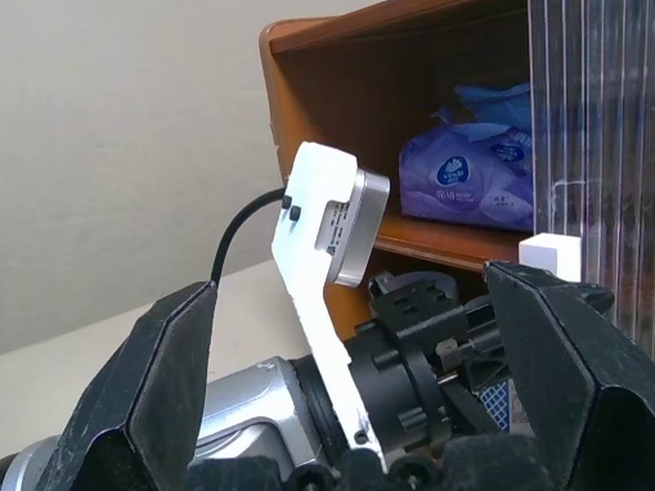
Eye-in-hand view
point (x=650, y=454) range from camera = 7cm.
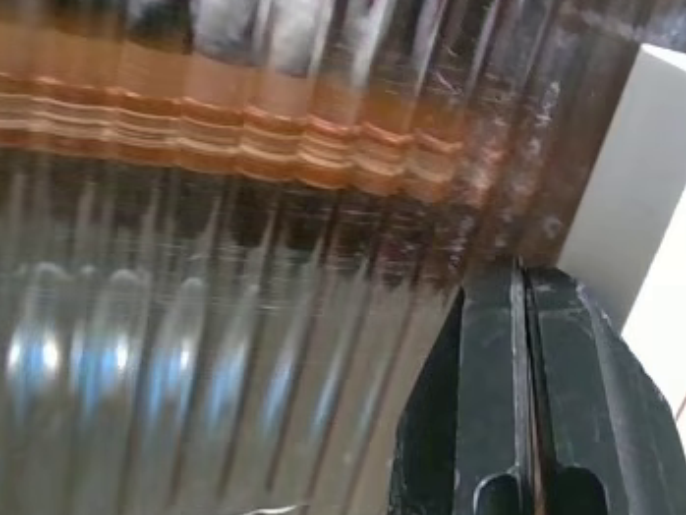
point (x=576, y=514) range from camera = 7cm.
